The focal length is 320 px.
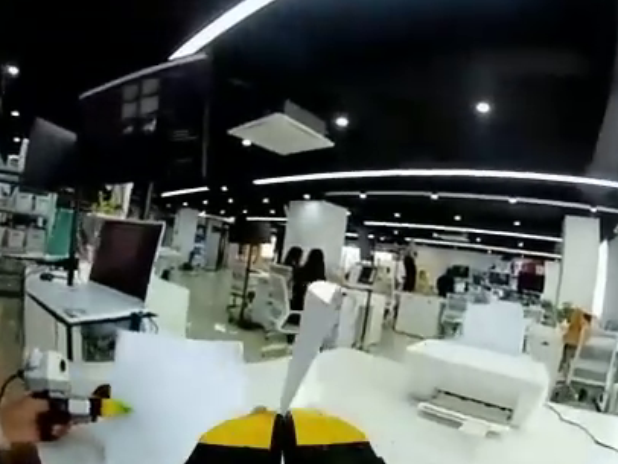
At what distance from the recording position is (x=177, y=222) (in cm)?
526.1

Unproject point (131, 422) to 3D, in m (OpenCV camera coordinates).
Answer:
(-0.260, 0.278, 0.358)

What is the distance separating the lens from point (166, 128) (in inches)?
30.60

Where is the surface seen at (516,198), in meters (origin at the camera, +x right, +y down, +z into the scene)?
(3.540, -0.658, 4.616)

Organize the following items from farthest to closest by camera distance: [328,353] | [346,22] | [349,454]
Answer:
[346,22] → [328,353] → [349,454]

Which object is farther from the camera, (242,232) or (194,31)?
(242,232)

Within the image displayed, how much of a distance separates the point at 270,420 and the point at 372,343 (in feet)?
15.245

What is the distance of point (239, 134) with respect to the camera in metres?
3.645

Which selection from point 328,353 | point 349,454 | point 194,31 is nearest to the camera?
point 349,454

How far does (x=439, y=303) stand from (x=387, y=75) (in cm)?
413.3

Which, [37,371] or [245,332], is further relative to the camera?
[245,332]

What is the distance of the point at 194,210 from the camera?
17.499ft

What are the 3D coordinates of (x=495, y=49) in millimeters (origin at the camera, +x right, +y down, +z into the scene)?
(1570, -1556, 2016)

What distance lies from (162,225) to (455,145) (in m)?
3.912

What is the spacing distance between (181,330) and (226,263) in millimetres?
3177

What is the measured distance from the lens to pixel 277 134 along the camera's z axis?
3.549 m

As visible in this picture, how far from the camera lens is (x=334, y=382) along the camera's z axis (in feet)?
2.874

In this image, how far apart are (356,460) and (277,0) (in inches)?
81.82

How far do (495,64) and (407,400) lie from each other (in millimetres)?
2795

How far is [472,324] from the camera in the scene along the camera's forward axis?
38.67 inches

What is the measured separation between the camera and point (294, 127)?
3.299m

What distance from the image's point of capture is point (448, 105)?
118.89 inches

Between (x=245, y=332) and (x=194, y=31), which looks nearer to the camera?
(x=194, y=31)
